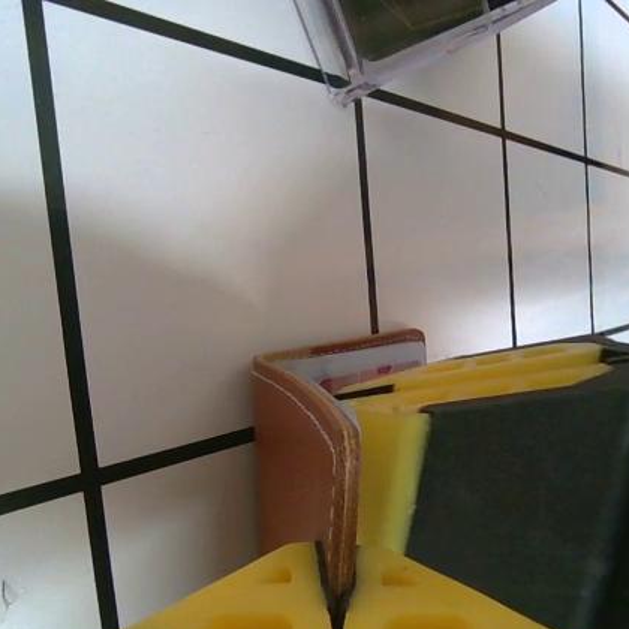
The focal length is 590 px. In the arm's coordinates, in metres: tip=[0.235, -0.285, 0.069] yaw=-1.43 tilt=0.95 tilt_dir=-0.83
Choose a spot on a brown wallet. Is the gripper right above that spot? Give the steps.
Brown wallet: pixel (307, 438)
Going straight down, the gripper lands at: (135, 516)
Offset right in the image ≈ 0.008 m
Offset up in the image ≈ 0.020 m
Image right, in the arm's axes = (cos(yaw), sin(yaw)) = (cos(-1.43), sin(-1.43)) = (0.140, -0.990)
Image up, in the arm's axes = (-sin(yaw), cos(yaw)) = (0.990, 0.140)
Move = offset right × image right + offset up × image up = 0.008 × (0.140, -0.990) + 0.020 × (0.990, 0.140) = (0.021, -0.005) m
Target = tip + move = (0.235, -0.285) + (0.021, -0.005) = (0.256, -0.290) m
Length of the move = √(0.021² + (-0.005)²) = 0.022 m
Lined up (within 0.02 m)? 0.022 ≥ 0.02, so no
